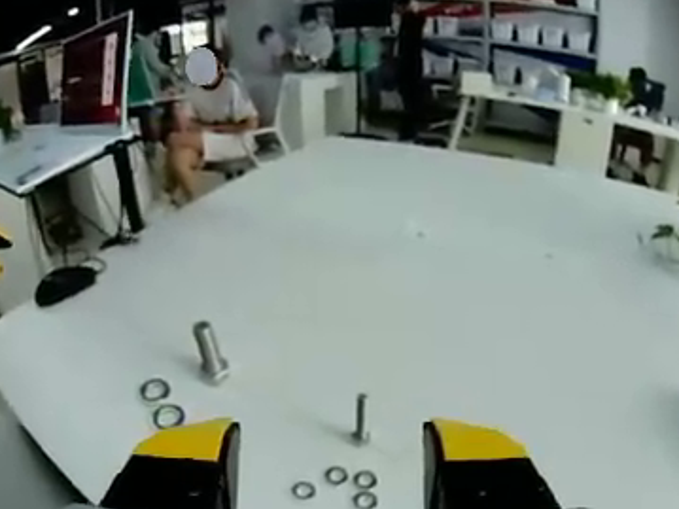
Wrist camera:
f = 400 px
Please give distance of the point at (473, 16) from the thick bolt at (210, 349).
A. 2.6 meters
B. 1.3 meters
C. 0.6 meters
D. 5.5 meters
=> D
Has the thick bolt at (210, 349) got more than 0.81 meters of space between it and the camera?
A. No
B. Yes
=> A
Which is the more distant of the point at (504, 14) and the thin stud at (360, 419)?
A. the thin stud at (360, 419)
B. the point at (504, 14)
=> B
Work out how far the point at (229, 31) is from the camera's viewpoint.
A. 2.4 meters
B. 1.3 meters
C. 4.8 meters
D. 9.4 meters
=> C
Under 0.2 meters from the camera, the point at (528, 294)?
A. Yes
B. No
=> B
